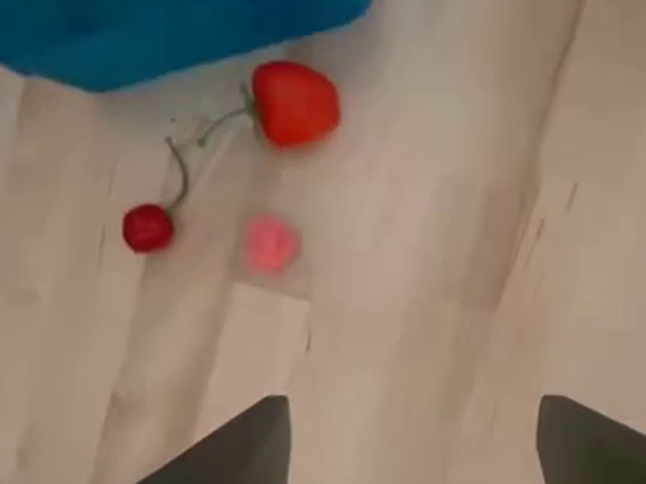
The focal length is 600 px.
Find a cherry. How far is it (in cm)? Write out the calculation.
Pixel: (146, 229)
Endpoints: (122, 228), (174, 228)
Size in the image = 174 - 122 = 52 px
Real size ≈ 2.6 cm
Depth = focal length · real size / size in the image = 600 · 2.6 / 52 = 30.0 cm
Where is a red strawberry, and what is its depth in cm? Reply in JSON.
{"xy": [294, 102], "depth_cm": 27.9}
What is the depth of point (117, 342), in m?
0.33
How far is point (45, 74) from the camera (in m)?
0.27
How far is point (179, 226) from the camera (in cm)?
31.8
